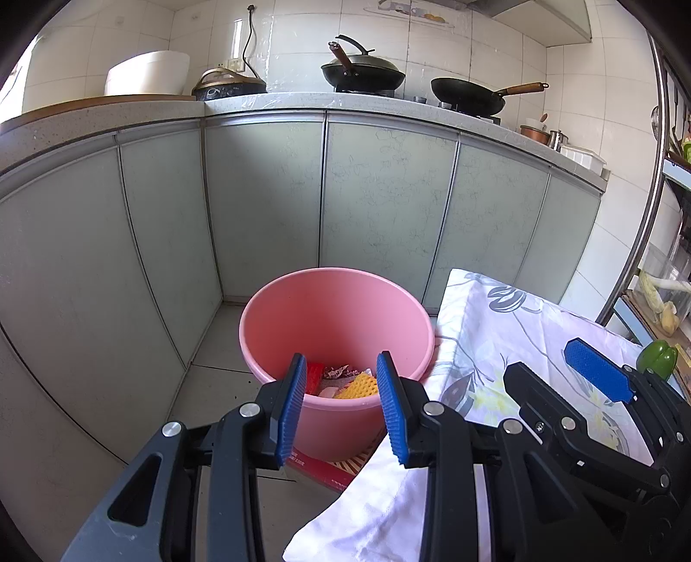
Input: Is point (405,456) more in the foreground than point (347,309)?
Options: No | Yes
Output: Yes
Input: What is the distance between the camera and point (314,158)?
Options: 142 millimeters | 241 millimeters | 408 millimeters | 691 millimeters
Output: 691 millimeters
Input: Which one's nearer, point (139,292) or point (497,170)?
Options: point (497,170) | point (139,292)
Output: point (139,292)
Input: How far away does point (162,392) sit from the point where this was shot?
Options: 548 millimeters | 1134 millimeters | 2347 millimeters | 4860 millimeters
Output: 548 millimeters
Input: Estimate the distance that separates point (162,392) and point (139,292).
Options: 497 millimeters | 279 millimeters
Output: 279 millimeters
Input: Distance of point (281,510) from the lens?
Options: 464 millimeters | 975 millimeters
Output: 464 millimeters
